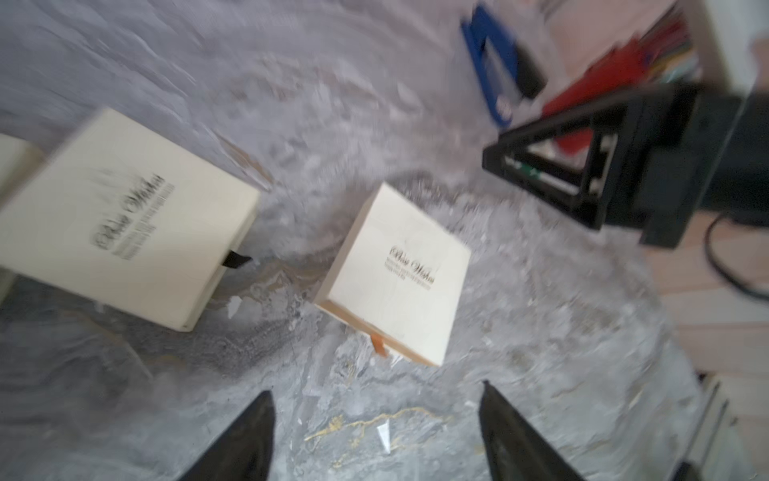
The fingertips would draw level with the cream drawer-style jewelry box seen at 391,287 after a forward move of 8 cm.
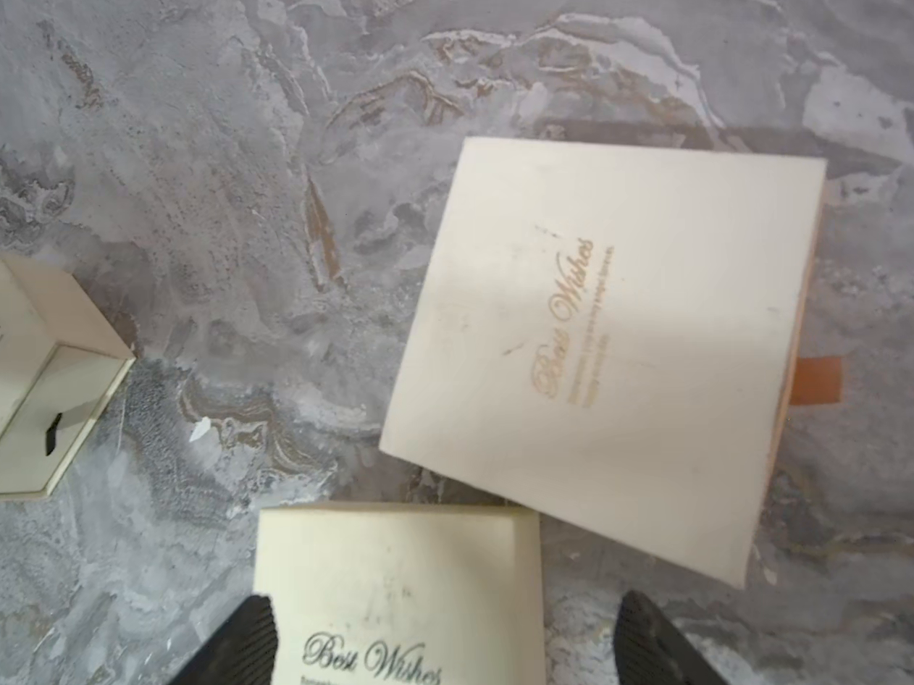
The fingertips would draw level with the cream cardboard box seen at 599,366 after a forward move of 5 cm.
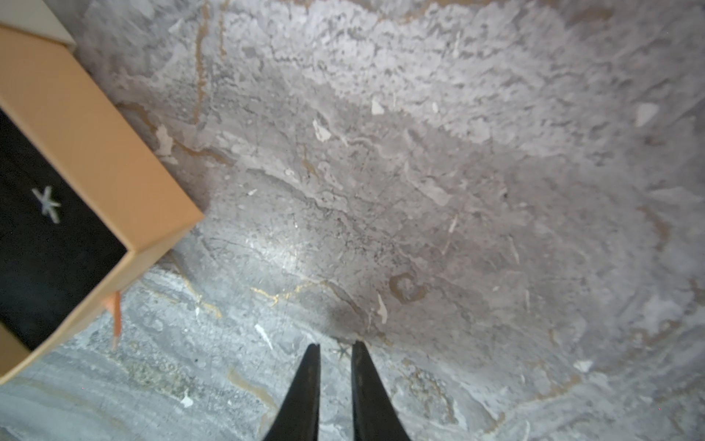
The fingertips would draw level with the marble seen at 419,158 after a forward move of 2 cm.
